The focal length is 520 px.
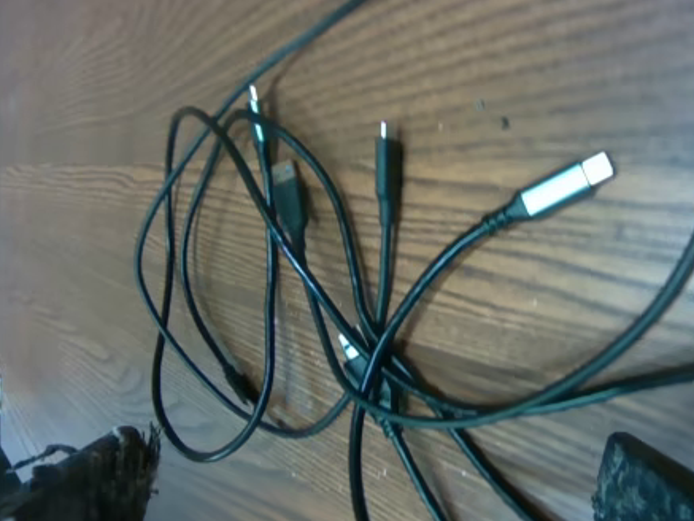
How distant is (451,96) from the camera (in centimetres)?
19.4

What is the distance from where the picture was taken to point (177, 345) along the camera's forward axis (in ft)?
1.135

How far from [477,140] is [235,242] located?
170mm

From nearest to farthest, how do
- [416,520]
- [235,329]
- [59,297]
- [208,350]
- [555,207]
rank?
[555,207] → [416,520] → [235,329] → [208,350] → [59,297]

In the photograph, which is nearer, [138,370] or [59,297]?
[138,370]

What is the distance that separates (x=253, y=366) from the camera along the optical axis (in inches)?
11.72

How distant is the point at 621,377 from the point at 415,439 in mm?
90

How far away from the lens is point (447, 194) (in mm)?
196

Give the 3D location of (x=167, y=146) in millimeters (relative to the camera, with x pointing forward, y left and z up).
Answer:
(357, 120, 76)

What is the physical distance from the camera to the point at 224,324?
320 millimetres

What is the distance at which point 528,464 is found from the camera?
0.567ft

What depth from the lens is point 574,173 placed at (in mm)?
155

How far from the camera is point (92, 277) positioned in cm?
49.4

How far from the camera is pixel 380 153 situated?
20.6cm

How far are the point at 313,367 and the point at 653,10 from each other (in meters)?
0.200

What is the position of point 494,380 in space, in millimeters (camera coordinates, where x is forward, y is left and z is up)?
(182, -53, -43)

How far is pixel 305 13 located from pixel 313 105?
0.154 ft

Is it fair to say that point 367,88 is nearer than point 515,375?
No

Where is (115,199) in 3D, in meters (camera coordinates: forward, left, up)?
(0.448, 0.194, 0.051)

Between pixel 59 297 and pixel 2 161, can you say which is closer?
pixel 59 297

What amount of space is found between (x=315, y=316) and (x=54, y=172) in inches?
18.04

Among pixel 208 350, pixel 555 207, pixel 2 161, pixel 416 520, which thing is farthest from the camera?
pixel 2 161

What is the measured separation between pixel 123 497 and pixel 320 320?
0.167 metres
